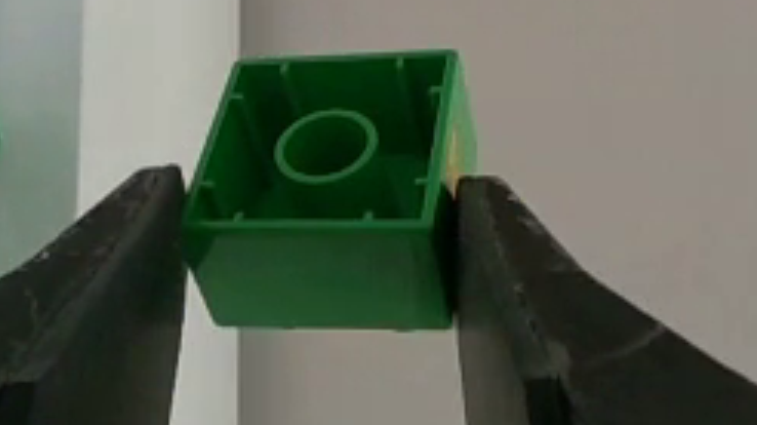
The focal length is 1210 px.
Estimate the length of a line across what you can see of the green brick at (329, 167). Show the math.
Physical size: about 3.6 cm
Edge pixels: (329, 56), (329, 327)
Apparent size = 327 - 56 = 271 px
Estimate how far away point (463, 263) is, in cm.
13.7
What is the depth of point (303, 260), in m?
0.139
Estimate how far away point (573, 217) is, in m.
0.832
